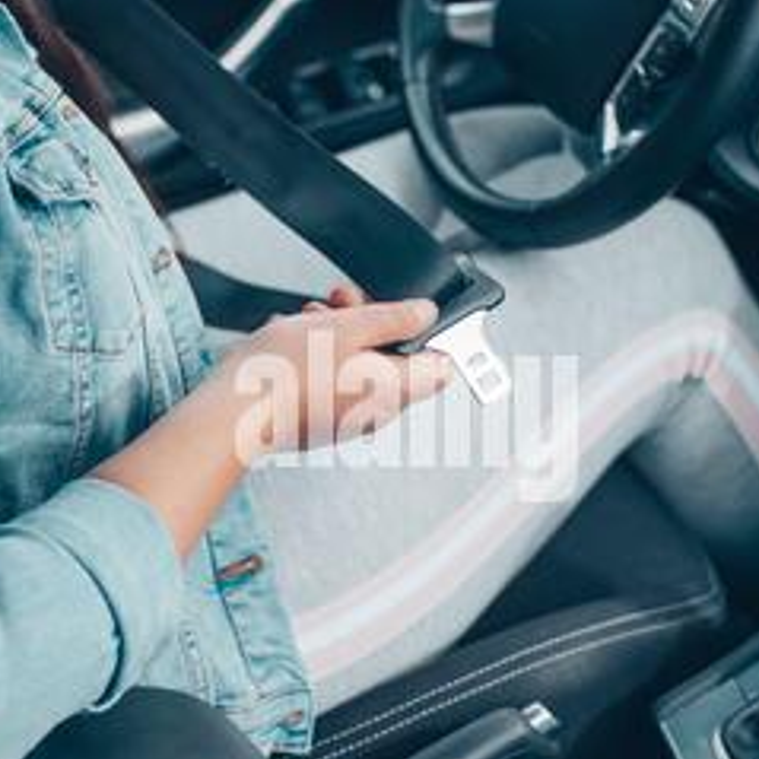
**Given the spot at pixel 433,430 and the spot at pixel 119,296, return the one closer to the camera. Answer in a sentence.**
Of the spot at pixel 433,430 and the spot at pixel 119,296, the camera is closer to the spot at pixel 119,296.

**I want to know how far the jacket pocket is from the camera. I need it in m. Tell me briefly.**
The depth of the jacket pocket is 1.05 m.

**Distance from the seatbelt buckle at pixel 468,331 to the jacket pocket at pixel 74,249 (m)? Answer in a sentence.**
distance from the jacket pocket at pixel 74,249 to the seatbelt buckle at pixel 468,331 is roughly 0.23 m

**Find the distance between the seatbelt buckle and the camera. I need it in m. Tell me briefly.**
The camera depth at the seatbelt buckle is 1.18 m.

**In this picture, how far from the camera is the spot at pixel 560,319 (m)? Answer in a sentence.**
From where the picture was taken, the spot at pixel 560,319 is about 1.34 m away.

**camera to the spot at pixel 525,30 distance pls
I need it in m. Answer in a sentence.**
The spot at pixel 525,30 lies at roughly 1.42 m from the camera.

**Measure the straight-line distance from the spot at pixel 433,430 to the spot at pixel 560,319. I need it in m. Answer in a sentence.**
Measured in 3D, the distance from the spot at pixel 433,430 to the spot at pixel 560,319 is 0.11 m.

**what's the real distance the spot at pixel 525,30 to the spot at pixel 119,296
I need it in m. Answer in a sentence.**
The real-world distance between the spot at pixel 525,30 and the spot at pixel 119,296 is approximately 0.45 m.

